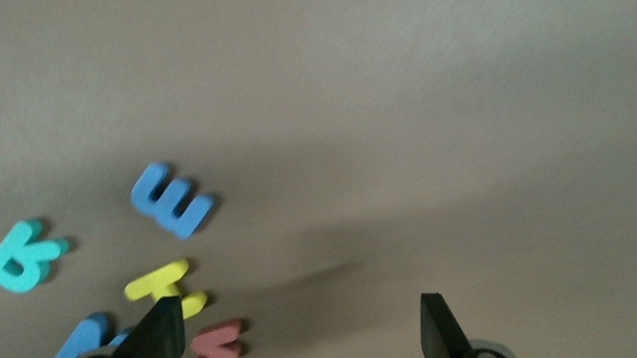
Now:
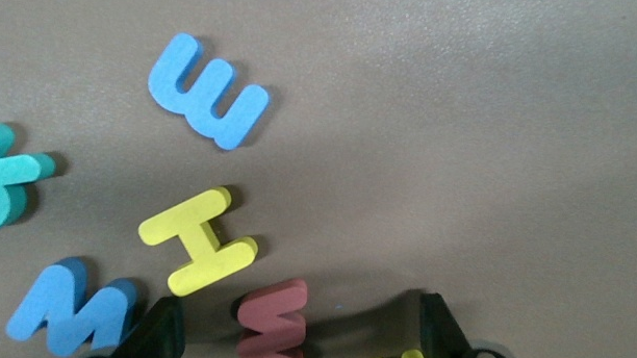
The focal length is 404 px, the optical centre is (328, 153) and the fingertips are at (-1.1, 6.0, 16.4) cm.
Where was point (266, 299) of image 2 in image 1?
[211, 334]
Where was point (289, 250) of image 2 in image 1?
[228, 300]
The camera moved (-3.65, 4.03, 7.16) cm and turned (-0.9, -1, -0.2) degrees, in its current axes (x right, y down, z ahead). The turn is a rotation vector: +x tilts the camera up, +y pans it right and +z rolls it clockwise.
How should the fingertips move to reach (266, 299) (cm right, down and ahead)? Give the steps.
Same point in image 1: (211, 334)
Lens distortion: small
Without the rotation = (211, 334) rotated by (0.9, 1, 0.2) degrees = (219, 325)
Parallax in x = 219 − 266 = -47 px
Pixels from centre = 219 − 328 = -109 px
Depth = (focal length × move right − pixels from centre × move ahead) / parallax = (404 × (-3.65) − (-109) × 7.16) / (-47) = (-1474.6 − (-780.44)) / (-47) = -694.16 / (-47) = 14.8 cm
Right of the camera = (x − centre x) × depth / focal length = (266 − 328) × 14.8 / 404 = -2.3 cm
Down from the camera = (y − centre y) × depth / focal length = (299 − 153) × 14.8 / 404 = 5.3 cm
From the fingertips = (right, down, depth) − fingertips = (-2.3, 5.3, 14.8) − (-1.1, 6.0, 16.4) = (-1.2, -0.7, -1.6) cm
Between the fingers? yes
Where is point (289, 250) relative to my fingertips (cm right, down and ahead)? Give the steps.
Same point in image 1: (228, 300)
Lens distortion: small
Without the rotation = (228, 300) rotated by (0.9, 1, 0.2) degrees = (235, 292)
Parallax in x = 235 − 289 = -54 px
Pixels from centre = 235 − 328 = -93 px
Depth = (focal length × move right − pixels from centre × move ahead) / parallax = (404 × (-3.65) − (-93) × 7.16) / (-54) = (-1474.6 − (-665.88)) / (-54) = -808.72 / (-54) = 15.0 cm
Right of the camera = (x − centre x) × depth / focal length = (289 − 328) × 15.0 / 404 = -1.4 cm
Down from the camera = (y − centre y) × depth / focal length = (250 − 153) × 15.0 / 404 = 3.6 cm
From the fingertips = (right, down, depth) − fingertips = (-1.4, 3.6, 15.0) − (-1.1, 6.0, 16.4) = (-0.3, -2.4, -1.4) cm
Between the fingers? no
